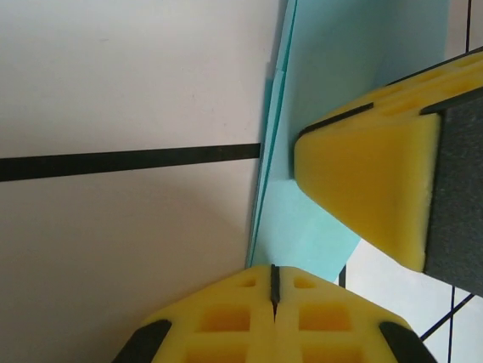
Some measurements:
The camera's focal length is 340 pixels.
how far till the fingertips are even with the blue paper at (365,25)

Around 56 mm to go.

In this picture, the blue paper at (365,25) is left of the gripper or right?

My answer: right.

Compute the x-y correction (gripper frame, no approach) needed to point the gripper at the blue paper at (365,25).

Move the gripper 31 mm to the right and 63 mm up.

